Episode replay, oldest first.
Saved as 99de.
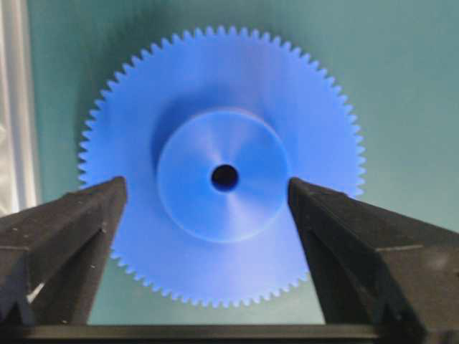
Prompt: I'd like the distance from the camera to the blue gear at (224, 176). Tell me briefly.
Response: Around 19.5 cm.

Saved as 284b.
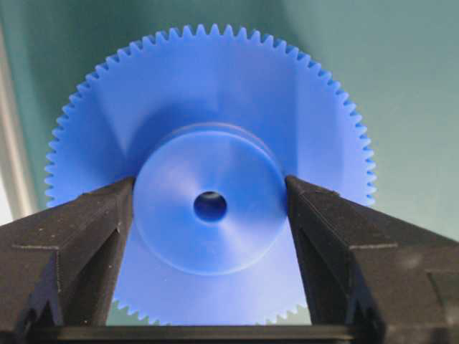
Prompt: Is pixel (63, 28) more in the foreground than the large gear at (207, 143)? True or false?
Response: false

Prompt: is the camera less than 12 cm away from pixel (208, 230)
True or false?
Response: false

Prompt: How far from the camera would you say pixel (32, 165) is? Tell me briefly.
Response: Depth: 20.5 cm.

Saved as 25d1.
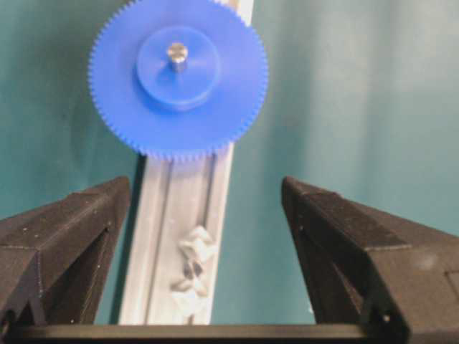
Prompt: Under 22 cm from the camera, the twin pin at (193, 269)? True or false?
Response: false

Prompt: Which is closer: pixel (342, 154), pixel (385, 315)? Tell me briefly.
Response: Pixel (385, 315) is closest.

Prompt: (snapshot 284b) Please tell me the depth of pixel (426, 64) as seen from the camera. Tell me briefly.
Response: The depth is 20.2 cm.

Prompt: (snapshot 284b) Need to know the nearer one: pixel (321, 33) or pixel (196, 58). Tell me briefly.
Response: I'd say pixel (196, 58).

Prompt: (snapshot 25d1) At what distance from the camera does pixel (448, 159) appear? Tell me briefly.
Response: It's about 35.4 cm away.

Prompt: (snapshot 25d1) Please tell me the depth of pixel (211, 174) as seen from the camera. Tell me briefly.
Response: 32.3 cm or so.

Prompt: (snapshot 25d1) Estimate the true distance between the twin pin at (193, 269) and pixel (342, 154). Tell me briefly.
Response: About 14.5 cm, straight-line.

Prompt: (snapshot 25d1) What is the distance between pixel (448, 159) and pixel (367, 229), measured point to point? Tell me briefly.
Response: It's about 28.6 cm.

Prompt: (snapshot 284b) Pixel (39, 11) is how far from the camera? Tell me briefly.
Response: Somewhere near 18.9 cm.

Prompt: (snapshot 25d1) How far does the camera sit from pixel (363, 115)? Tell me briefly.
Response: I'd say 36.0 cm.

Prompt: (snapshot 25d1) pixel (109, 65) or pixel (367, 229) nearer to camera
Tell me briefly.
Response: Pixel (367, 229), it seems.

